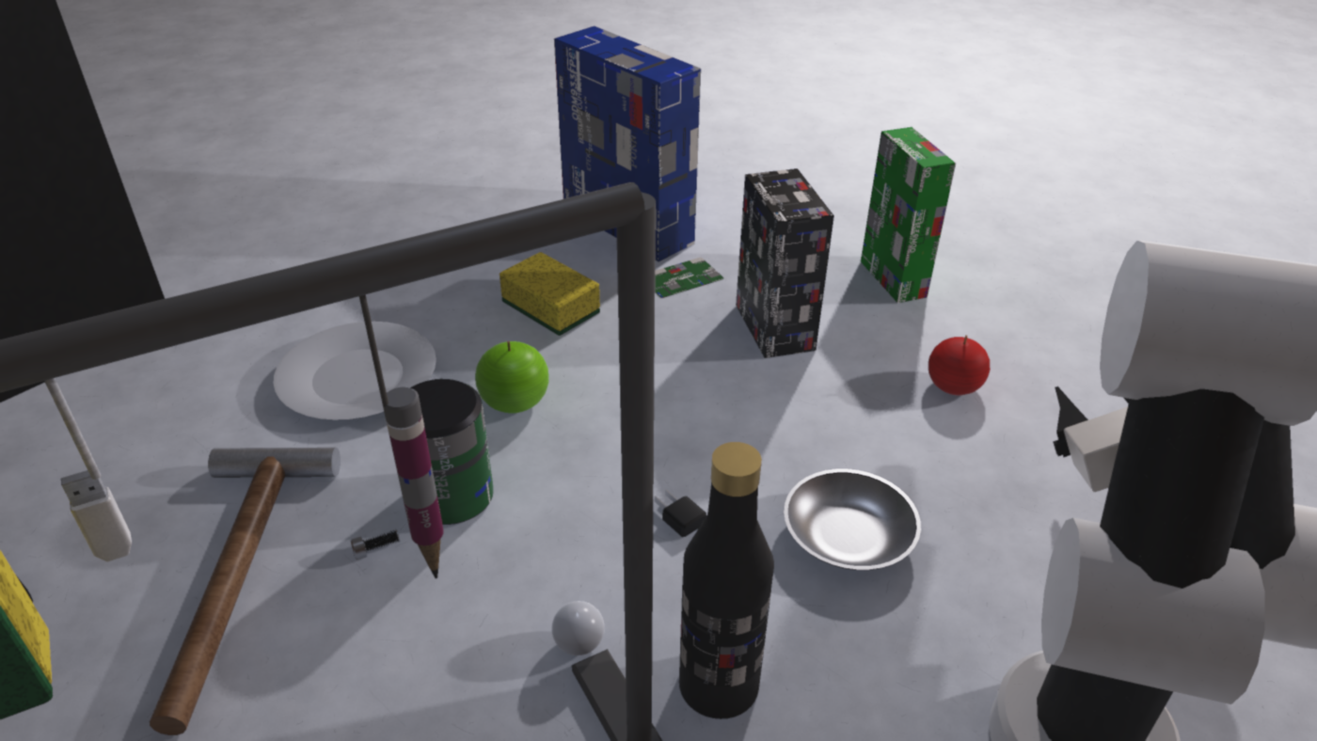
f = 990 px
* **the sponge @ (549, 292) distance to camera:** 42.3 in
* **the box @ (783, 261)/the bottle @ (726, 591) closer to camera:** the bottle
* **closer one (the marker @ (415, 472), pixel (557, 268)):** the marker @ (415, 472)
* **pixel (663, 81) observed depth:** 41.7 in
